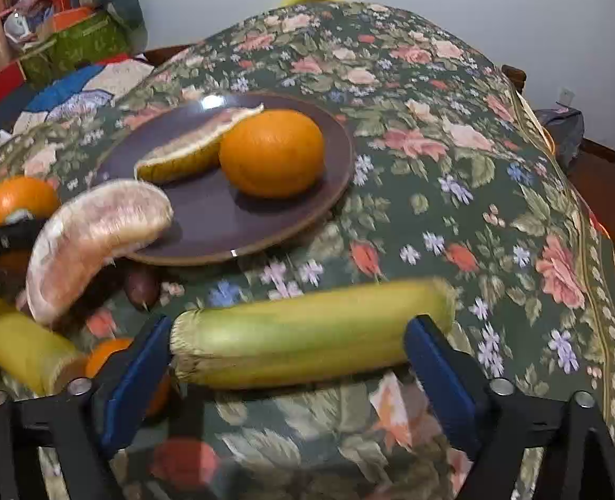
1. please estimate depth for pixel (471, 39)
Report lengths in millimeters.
The camera is 1061 millimeters from pixel (471, 39).
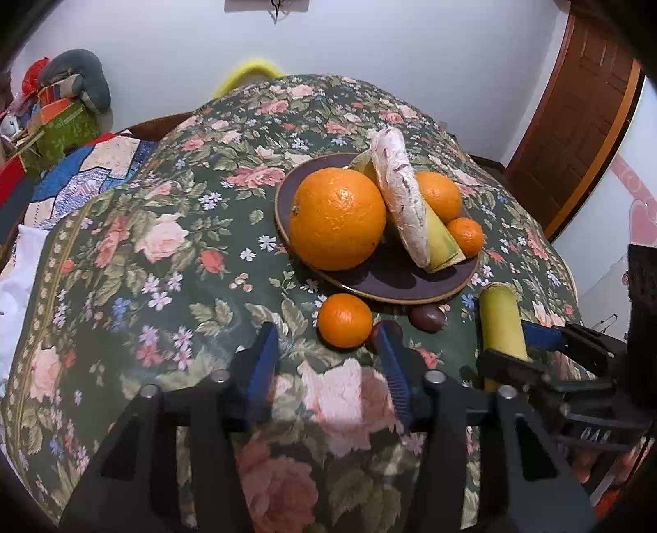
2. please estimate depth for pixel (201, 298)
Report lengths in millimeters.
The camera is 146 millimeters from pixel (201, 298).
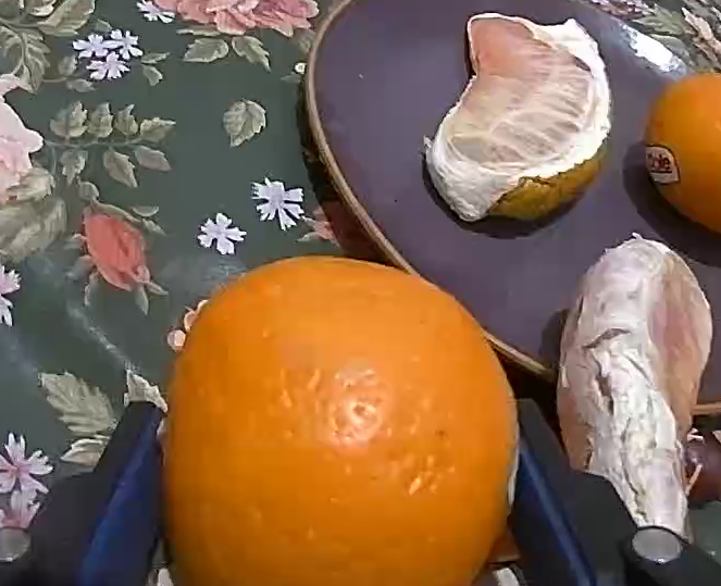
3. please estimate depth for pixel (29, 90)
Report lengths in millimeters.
The camera is 161 millimeters from pixel (29, 90).
